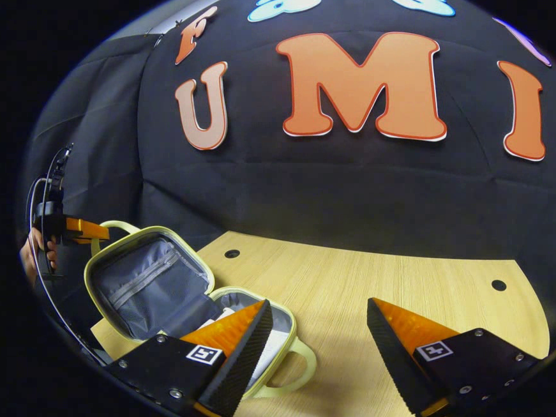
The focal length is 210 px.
nearer the camera? the table at (383, 279) or the point at (147, 177)
Format: JSON
=> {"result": "table at (383, 279)"}
Is the point at (324, 282) less than 99 centimetres out from the lens? Format: JSON
=> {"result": true}
Determine whether the point at (415, 115) is positioned at a distance of less than 50 centimetres from the camera. Format: JSON
=> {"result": true}
hey which is further back, the point at (350, 289) or the point at (365, 347)
Format: JSON
=> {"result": "point at (350, 289)"}
Find the distance between the point at (425, 299) and the camera. Measure in cm. Format: JSON
=> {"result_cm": 33.8}
What's the length of the vector from the point at (415, 115) to the table at (383, 279)? Measure in cm. Format: JSON
=> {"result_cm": 44.3}
Give the depth of the point at (335, 309) relative to the camera. Measure in cm. Format: JSON
=> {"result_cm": 38.5}
Quick check: how far is the point at (365, 347) from the point at (425, 299)? Measure in cm. Format: JSON
=> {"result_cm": 20.3}
